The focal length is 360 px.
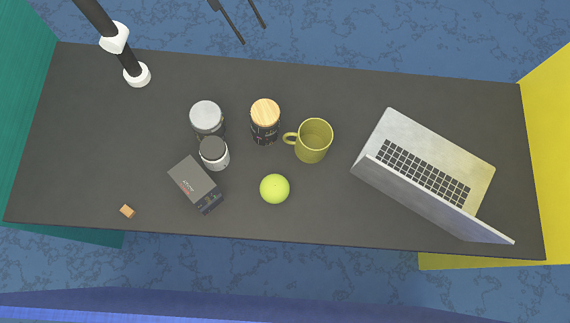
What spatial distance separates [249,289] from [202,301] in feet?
1.80

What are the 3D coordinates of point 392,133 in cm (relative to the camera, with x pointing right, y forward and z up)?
(30.3, 101.7, 7.9)

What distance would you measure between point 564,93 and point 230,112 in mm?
882

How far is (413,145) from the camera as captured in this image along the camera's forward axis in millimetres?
1010

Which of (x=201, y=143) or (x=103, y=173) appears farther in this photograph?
(x=103, y=173)

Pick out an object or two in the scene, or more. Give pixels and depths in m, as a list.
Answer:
- laptop (432, 172): 0.989 m
- jar (207, 120): 0.888 m
- mug (312, 138): 1.005 m
- box (196, 184): 0.785 m

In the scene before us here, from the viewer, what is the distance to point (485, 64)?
2094mm

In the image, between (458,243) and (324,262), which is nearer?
(458,243)

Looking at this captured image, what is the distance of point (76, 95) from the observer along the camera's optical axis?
3.295 ft

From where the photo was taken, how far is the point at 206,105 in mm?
899

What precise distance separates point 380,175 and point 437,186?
238 mm

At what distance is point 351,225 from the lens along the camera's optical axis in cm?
94.3

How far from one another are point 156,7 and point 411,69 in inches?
59.08

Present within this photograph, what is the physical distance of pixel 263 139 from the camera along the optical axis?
3.093 feet

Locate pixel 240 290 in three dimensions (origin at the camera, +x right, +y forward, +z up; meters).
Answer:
(-0.203, 1.636, -0.585)

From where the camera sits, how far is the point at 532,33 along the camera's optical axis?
2183 millimetres

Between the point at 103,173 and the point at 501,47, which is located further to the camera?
the point at 501,47

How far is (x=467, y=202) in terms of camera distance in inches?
38.15
